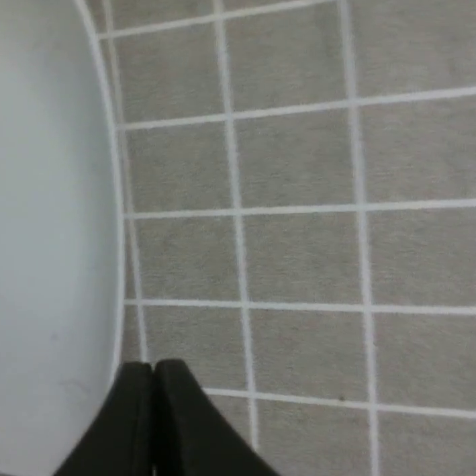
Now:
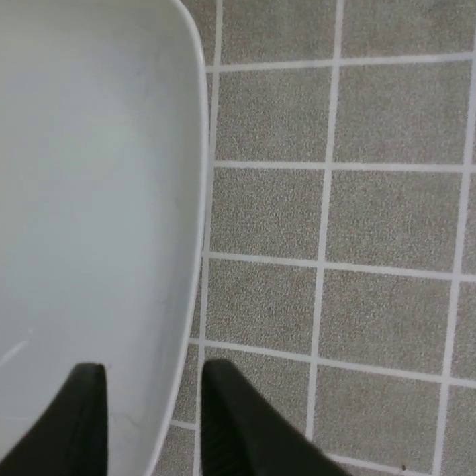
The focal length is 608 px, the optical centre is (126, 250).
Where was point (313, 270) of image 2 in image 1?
[232, 217]
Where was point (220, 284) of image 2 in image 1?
[149, 243]
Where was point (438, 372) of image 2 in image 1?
[359, 301]
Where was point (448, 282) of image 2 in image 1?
[354, 213]
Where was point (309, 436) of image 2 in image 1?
[248, 378]
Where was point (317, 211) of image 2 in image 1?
[230, 160]
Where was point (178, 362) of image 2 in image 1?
[114, 324]
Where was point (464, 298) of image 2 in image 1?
[372, 226]
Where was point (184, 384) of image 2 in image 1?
[126, 345]
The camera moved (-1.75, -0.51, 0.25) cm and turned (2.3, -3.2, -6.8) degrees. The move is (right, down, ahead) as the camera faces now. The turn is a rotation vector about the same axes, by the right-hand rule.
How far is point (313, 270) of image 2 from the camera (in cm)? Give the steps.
In image 1: (232, 217)
Lens distortion: small
Without the rotation = (232, 217) rotated by (-2.3, 3.2, 6.8) degrees = (269, 256)
Disparity in x = 269 − 313 = -44 px
Pixels from centre = 269 − 126 = 143 px
Depth = (focal length × move right − pixels from centre × move ahead) / disparity = (608 × (-1.75) − 143 × 0.25) / (-44) = (-1064 − 35.75) / (-44) = -1099.75 / (-44) = 25.0 cm
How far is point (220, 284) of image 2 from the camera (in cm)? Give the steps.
In image 1: (149, 243)
Lens distortion: small
Without the rotation = (149, 243) rotated by (-2.3, 3.2, 6.8) degrees = (182, 272)
Disparity in x = 182 − 220 = -38 px
Pixels from centre = 182 − 126 = 56 px
Depth = (focal length × move right − pixels from centre × move ahead) / disparity = (608 × (-1.75) − 56 × 0.25) / (-38) = (-1064 − 14) / (-38) = -1078 / (-38) = 28.4 cm
